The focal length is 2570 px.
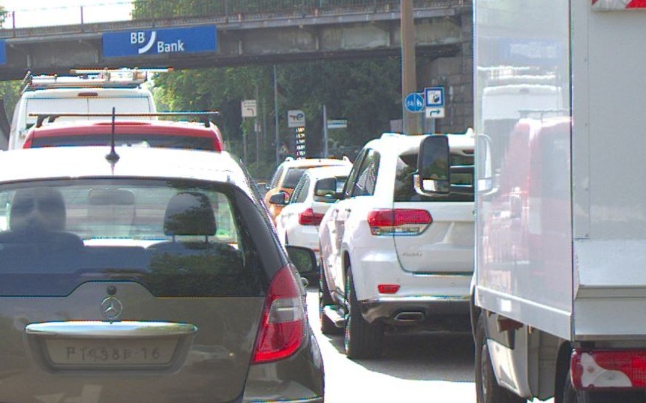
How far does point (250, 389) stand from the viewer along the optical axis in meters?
10.2

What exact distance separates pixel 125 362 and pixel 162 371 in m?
0.18

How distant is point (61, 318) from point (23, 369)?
0.82ft

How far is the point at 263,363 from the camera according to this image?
10.2 m

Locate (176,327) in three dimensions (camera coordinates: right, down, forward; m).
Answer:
(-0.58, 0.50, 10.18)

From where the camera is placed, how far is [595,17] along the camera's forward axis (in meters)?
9.74

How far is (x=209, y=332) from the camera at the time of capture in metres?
10.2

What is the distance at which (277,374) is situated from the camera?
1027 cm

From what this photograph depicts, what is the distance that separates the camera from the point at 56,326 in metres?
10.2

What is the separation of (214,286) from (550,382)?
12.1ft

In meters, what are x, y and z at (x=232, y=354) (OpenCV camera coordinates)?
(-0.36, 0.61, 10.19)

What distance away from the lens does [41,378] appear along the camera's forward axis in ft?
33.3

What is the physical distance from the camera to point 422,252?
19.4m

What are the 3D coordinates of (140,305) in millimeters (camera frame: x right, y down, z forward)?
(-724, 412, 10180)

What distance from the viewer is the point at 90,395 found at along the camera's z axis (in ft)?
33.4

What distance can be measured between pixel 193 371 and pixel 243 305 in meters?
0.35
